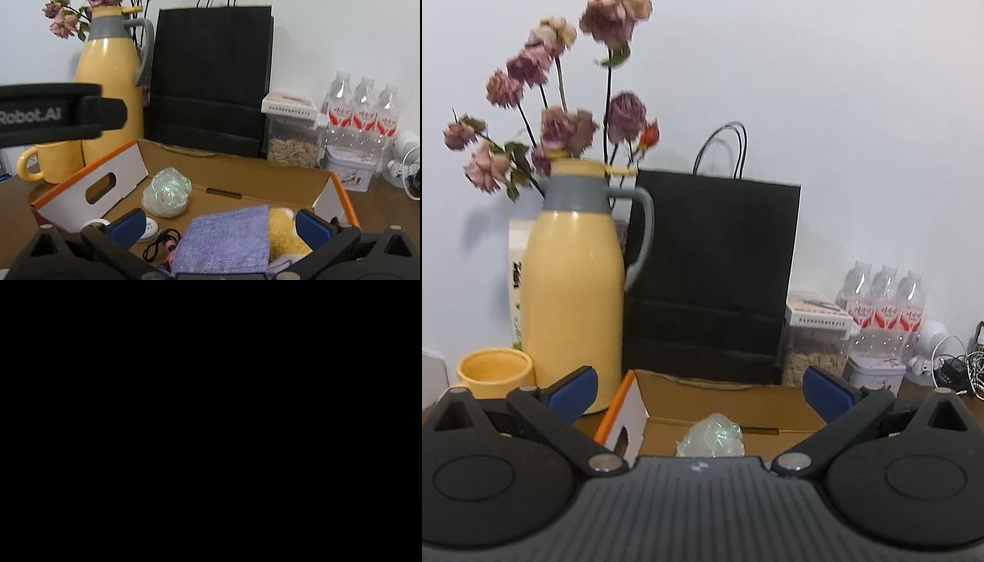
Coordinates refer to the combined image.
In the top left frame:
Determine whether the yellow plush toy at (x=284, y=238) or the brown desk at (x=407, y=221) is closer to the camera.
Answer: Looks like the yellow plush toy.
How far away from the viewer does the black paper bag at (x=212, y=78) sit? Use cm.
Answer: 44.6cm or so.
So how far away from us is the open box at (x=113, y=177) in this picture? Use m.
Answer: About 0.321m.
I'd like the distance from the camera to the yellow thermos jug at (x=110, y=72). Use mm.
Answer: About 350mm.
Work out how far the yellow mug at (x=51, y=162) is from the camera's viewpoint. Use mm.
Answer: 332mm or so.
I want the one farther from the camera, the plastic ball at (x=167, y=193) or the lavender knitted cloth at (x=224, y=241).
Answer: The plastic ball, I'd say.
